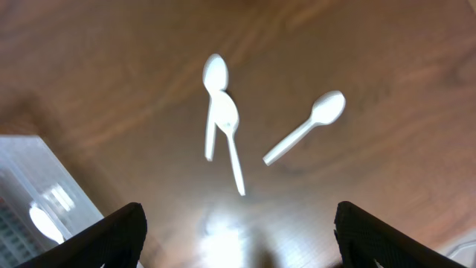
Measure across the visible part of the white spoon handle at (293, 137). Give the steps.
Physical size ≈ 10.2 cm
Endpoints: (264, 162), (312, 123)
Size in pixels = sqrt((312 - 264)^2 + (162 - 123)^2) = 62 px
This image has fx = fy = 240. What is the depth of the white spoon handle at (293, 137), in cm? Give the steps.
Distance = focal length * physical size / size in pixels = 240 * 10.2 / 62 = 39.5 cm
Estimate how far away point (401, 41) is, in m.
0.391
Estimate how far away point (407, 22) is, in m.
0.390
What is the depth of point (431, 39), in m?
0.391
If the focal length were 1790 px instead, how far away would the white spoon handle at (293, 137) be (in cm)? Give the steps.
Distance = focal length * physical size / size in pixels = 1790 * 10.2 / 62 = 294.5 cm
